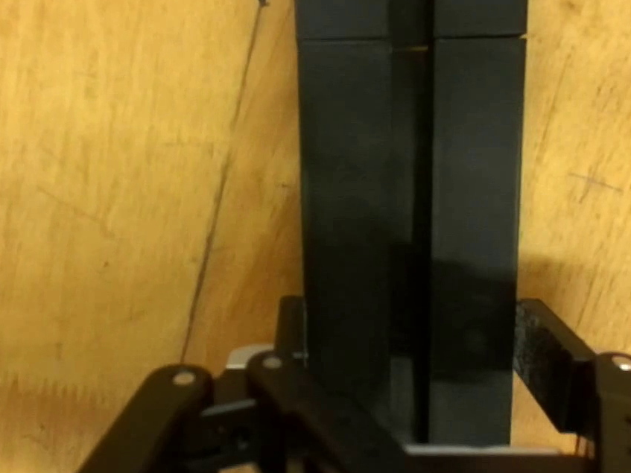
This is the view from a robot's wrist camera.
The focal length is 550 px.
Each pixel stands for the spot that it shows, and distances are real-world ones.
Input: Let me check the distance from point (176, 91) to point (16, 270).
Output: 0.076 m.
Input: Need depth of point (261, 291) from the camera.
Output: 0.176 m.
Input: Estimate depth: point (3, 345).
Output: 0.176 m.
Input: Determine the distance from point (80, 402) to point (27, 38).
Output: 0.115 m.
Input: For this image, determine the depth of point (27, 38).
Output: 0.163 m.
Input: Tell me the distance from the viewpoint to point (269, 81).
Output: 0.167 m.
